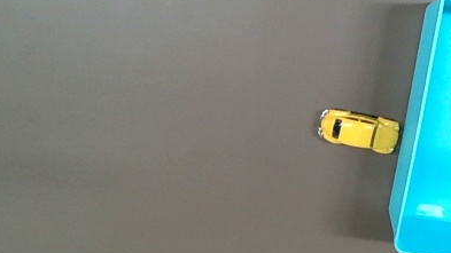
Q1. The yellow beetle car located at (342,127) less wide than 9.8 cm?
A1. yes

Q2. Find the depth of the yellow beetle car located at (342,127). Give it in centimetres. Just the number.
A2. 58.8

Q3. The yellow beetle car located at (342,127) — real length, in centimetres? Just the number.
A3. 10.6

